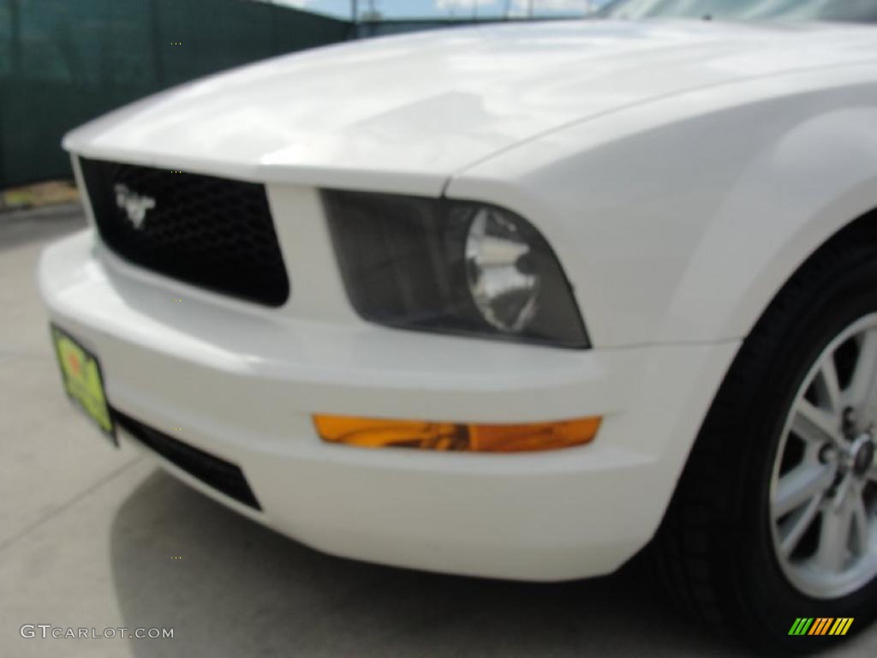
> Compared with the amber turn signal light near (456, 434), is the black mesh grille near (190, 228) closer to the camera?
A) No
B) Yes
A
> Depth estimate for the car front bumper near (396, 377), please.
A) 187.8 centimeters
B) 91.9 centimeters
A
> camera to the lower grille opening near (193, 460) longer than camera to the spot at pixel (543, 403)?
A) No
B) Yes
B
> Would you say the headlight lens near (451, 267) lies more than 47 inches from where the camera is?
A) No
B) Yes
B
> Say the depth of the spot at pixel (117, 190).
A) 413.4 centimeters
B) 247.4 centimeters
B
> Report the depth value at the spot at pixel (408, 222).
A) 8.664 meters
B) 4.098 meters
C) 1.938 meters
C
